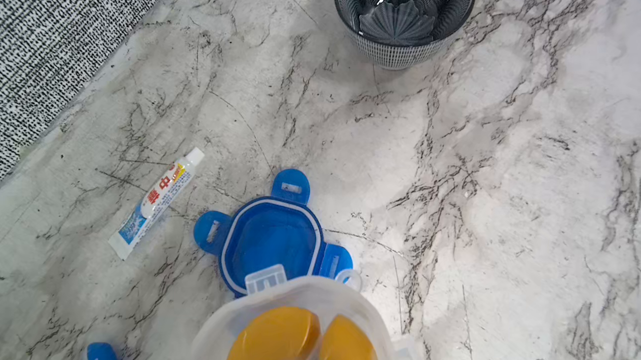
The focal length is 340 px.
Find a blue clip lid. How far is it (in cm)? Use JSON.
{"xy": [270, 234], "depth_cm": 26.9}
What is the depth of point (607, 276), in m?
0.242
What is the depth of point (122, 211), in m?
0.293
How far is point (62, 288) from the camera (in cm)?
27.3
